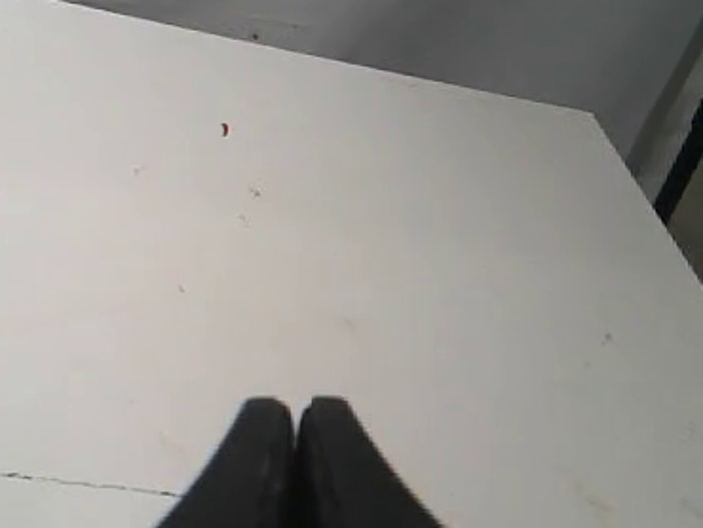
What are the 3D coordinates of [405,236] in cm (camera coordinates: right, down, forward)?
(2.9, -1.5, 50.4)

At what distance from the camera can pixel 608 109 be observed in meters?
1.021

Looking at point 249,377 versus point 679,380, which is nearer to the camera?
point 249,377

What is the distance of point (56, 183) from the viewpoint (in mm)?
452

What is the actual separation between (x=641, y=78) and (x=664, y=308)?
0.549 m

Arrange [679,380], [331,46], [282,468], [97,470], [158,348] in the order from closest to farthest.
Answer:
1. [282,468]
2. [97,470]
3. [158,348]
4. [679,380]
5. [331,46]

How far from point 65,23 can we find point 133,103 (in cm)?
10.5

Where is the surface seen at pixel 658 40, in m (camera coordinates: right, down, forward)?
(0.311, -0.228, 0.985)

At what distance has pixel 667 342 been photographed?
49.4 cm

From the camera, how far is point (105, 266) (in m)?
0.412

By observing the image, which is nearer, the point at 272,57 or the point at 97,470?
the point at 97,470

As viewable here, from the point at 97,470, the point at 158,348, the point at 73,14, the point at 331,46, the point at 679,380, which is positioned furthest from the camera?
the point at 331,46

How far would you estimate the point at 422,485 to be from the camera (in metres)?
0.362

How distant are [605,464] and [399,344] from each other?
0.099 metres

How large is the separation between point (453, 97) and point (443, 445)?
1.154ft

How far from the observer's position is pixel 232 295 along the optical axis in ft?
1.384

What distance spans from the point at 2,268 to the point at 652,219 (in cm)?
39.9

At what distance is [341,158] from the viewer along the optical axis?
0.554m

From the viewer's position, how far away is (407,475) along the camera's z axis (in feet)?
1.193

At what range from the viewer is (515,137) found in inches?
25.53

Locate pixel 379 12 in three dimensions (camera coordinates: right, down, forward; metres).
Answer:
(0.027, -0.247, 0.922)

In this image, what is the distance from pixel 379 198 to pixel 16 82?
216 mm

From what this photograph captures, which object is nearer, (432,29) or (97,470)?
(97,470)
